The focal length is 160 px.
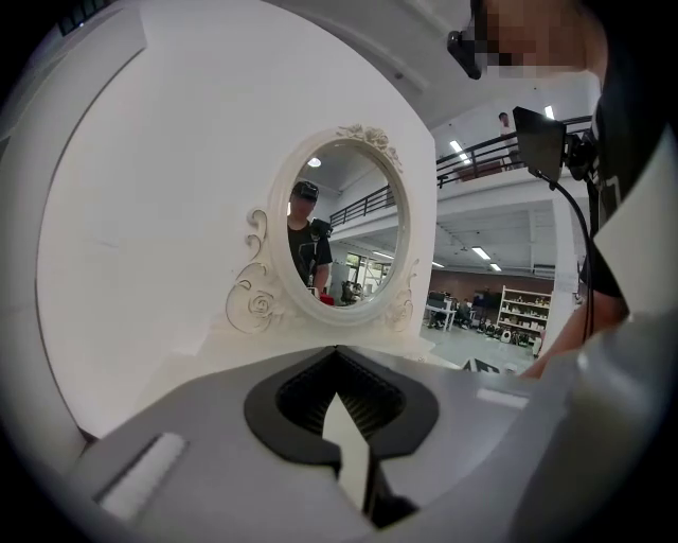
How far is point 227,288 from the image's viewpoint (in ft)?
1.209

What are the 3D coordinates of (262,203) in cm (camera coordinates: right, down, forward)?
(-19.8, -17.8, 39.4)

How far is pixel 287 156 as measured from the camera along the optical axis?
41.0cm

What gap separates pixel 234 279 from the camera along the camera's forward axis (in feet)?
1.129

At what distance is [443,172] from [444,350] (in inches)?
151.60

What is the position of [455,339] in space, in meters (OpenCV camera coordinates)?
(3.285, 1.958, 3.600)

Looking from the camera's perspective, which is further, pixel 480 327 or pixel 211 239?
pixel 480 327

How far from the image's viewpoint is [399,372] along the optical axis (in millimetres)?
71

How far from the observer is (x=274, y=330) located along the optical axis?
0.392 meters

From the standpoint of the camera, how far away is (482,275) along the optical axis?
4356 millimetres

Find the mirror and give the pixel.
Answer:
(343, 228)

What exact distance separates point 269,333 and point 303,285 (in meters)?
0.156

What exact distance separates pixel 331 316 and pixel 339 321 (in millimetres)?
35

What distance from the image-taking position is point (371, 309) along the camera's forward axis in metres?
0.524

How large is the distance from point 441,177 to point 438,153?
1258mm

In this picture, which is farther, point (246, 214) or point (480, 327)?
point (480, 327)

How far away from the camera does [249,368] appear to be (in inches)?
2.83

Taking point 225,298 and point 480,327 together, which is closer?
point 225,298
